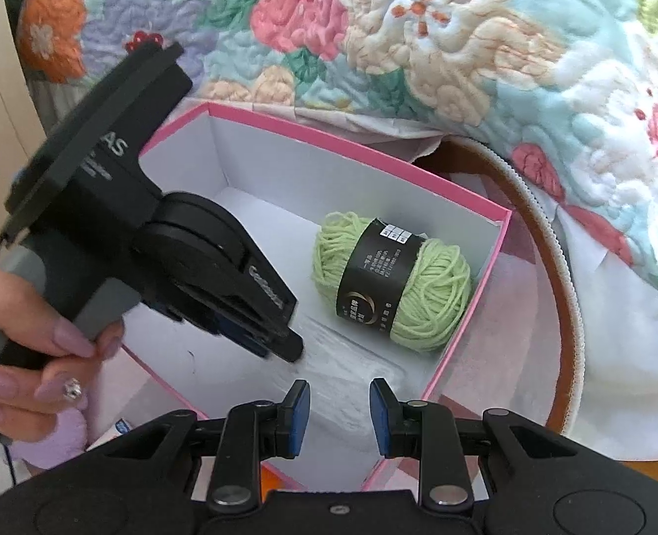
Let me know the depth of point 69,395. I need it in cm. Don't use digits. Answer: Ten centimetres
Point 99,249 and point 139,367: which one is nearer to the camera? Answer: Point 99,249
What depth would a depth sensor at the camera report for point 451,87, in cm? Don't use digits. Answer: Twenty centimetres
the depth at point 60,344, in cm? Don't use digits. Answer: Ten centimetres
Estimate how far from the lens point 209,406 is. I need it in cm. Don't use digits. Answer: Twenty-five centimetres
I'd like the distance from the camera to point 636,228. I need it in cm. Don't use digits. Answer: Fifteen centimetres
I'm wondering how far point 99,249 is from point 209,406. I need it in cm. Don't use digits. Answer: Seventeen centimetres
